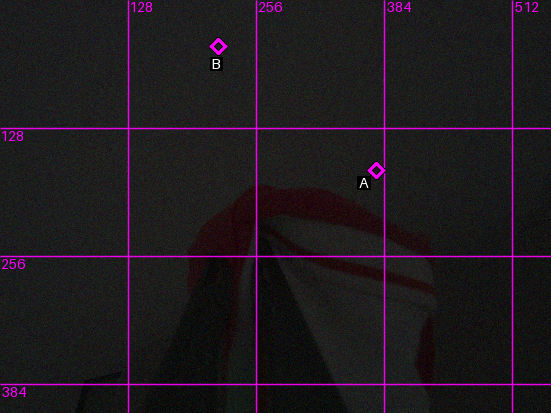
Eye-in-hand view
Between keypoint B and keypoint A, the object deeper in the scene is keypoint A.
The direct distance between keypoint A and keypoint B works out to 32.5 centimeters.
